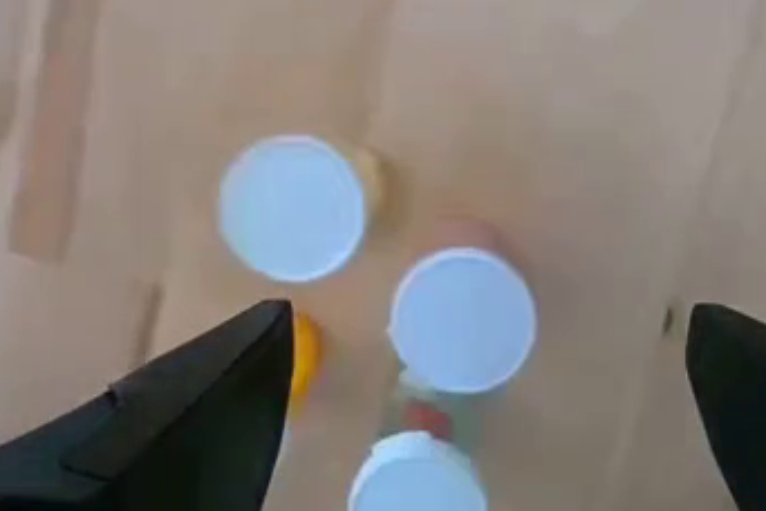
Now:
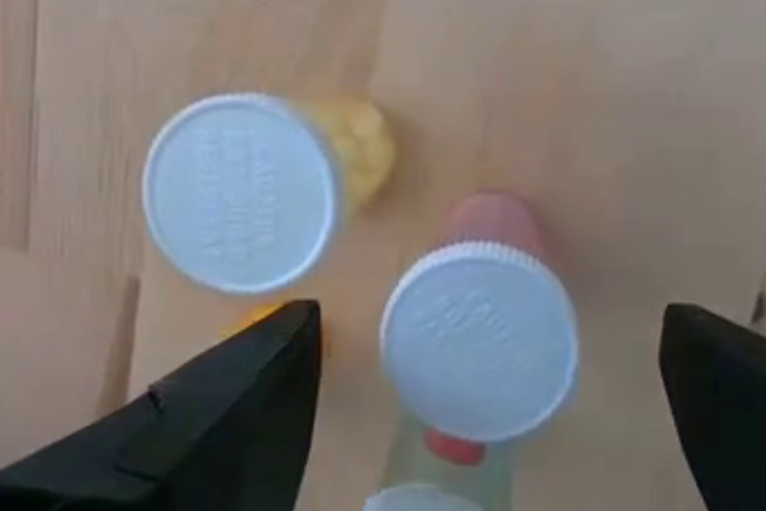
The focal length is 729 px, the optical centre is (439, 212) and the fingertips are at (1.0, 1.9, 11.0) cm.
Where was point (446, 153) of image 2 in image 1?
[429, 186]
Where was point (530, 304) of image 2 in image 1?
[502, 294]
